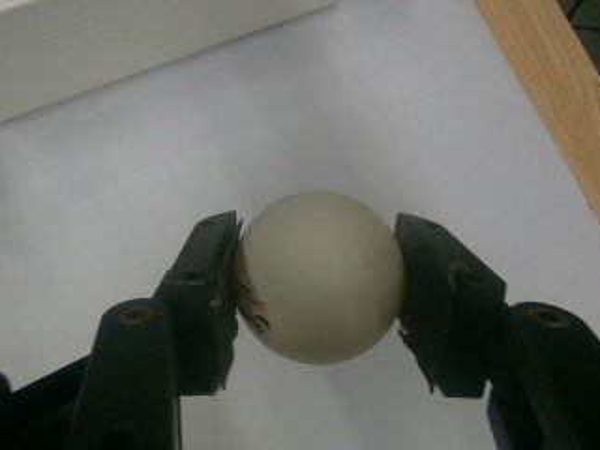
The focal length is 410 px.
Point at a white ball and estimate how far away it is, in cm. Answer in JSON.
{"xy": [315, 276], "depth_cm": 8.4}
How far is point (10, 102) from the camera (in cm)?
22.6
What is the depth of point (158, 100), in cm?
26.7
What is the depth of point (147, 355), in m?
0.060
